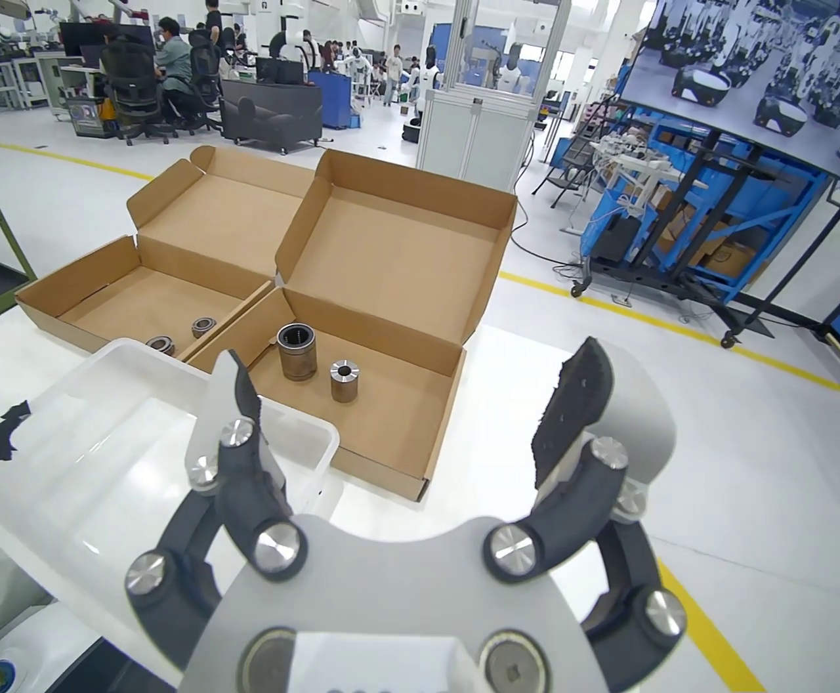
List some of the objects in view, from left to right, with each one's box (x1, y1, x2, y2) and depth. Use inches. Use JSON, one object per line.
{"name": "white plastic bin", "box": [0, 339, 339, 686], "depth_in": 13.0}
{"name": "brown cardboard box", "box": [16, 146, 314, 359], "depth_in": 22.9}
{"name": "black office chair", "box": [101, 41, 178, 146], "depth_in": 104.3}
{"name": "black computer monitor", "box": [117, 24, 155, 49], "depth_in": 102.3}
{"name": "metal cylinder", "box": [146, 335, 175, 356], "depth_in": 18.1}
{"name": "black office chair", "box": [171, 30, 223, 135], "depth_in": 119.1}
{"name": "brown cardboard box", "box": [190, 151, 516, 499], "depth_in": 19.7}
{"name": "metal cylinder", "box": [191, 317, 217, 339], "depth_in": 19.7}
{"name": "black computer monitor", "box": [256, 57, 304, 85], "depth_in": 118.7}
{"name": "metal cylinder", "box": [277, 323, 317, 381], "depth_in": 17.8}
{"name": "metal cylinder", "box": [330, 360, 360, 403], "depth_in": 17.1}
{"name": "humanoid robot", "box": [408, 45, 441, 125], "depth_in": 163.1}
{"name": "humanoid robot", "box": [496, 43, 522, 93], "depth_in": 95.6}
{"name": "brown cardboard box", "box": [656, 205, 729, 266], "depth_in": 86.5}
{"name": "brown cardboard box", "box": [702, 241, 756, 278], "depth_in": 77.6}

